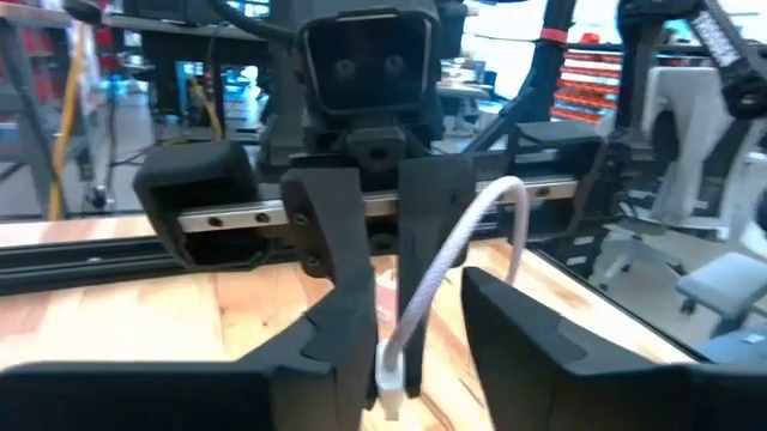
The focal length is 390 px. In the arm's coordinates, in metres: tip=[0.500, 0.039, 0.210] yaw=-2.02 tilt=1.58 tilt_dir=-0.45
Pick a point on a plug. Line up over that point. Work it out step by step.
Plug: pixel (390, 378)
Where the gripper would land: (418, 334)
Offset right in the image ~ -0.007 m
Offset up in the image ~ -0.010 m
Image right, in the arm's axes = (cos(yaw), sin(yaw)) = (cos(-2.02), sin(-2.02)) = (-0.434, -0.901)
Image up, in the arm's axes = (-sin(yaw), cos(yaw)) = (0.901, -0.434)
Move = offset right * image right + offset up * image up = -0.007 * (-0.434, -0.901) + (-0.010) * (0.901, -0.434) = (-0.006, 0.011) m
New position = tip + move = (0.500, 0.039) + (-0.006, 0.011) = (0.494, 0.050) m
Length of the move = sqrt((-0.006)**2 + 0.011**2) = 0.013 m
Lined up before moving (within 0.02 m)? 0.013 < 0.02, so yes
